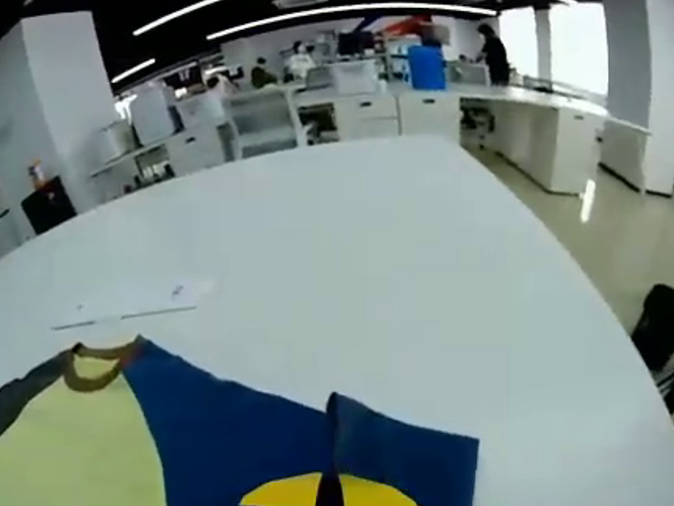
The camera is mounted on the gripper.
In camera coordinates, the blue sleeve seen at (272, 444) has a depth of 20.2 cm.
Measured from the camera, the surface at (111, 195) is 238.4 cm away.
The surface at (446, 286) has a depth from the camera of 33.3 cm.
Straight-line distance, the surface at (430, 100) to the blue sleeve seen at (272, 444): 218.0 cm.
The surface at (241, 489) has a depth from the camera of 17.3 cm.
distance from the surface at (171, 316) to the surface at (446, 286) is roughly 31.1 cm
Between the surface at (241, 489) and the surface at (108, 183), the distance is 300.5 cm.
